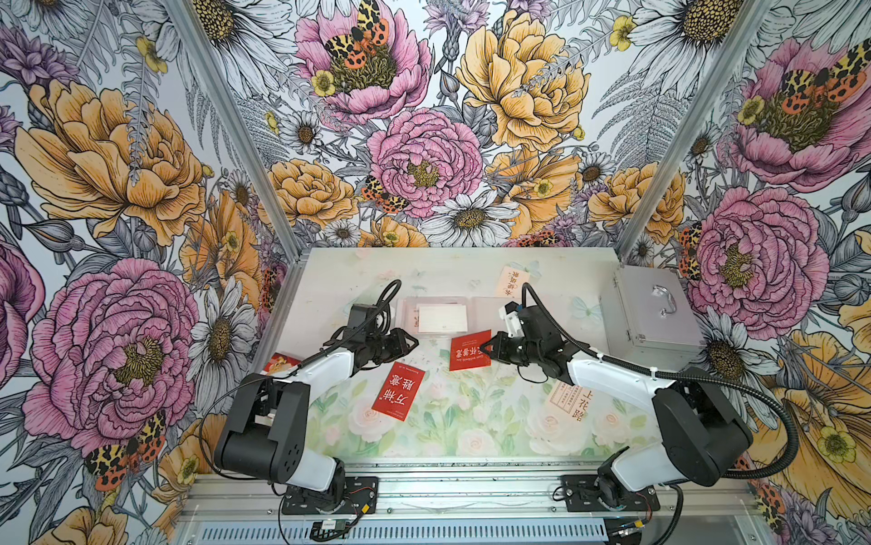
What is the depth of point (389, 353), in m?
0.814
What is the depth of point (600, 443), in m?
0.827
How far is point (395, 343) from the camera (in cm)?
82.2
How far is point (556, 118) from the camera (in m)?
0.921
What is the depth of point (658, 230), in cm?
107.7
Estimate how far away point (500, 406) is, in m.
0.889
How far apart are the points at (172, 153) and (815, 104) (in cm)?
124.2
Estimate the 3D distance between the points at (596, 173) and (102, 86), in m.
1.129
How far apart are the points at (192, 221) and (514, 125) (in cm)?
82.4
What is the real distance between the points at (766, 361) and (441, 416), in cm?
72.2
